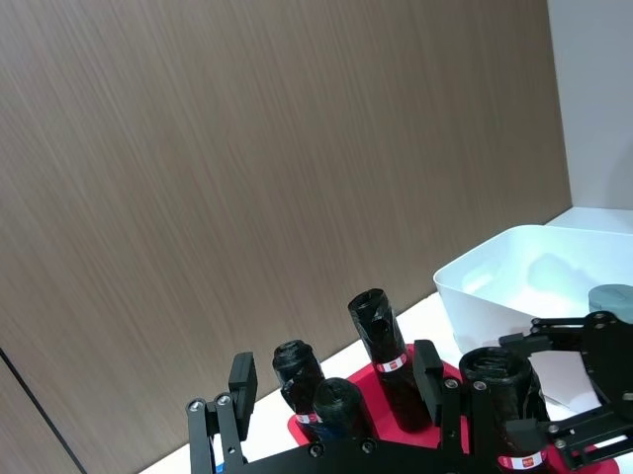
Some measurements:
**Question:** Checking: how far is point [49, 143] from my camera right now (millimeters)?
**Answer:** approximately 425 mm

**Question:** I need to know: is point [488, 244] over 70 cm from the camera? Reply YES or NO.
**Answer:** NO

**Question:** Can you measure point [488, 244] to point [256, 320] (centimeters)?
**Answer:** approximately 34.9 cm

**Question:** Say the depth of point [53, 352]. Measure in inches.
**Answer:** approximately 17.6 in

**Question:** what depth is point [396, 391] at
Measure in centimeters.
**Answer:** approximately 41.2 cm

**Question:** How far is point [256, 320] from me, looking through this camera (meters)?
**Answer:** approximately 0.558 m

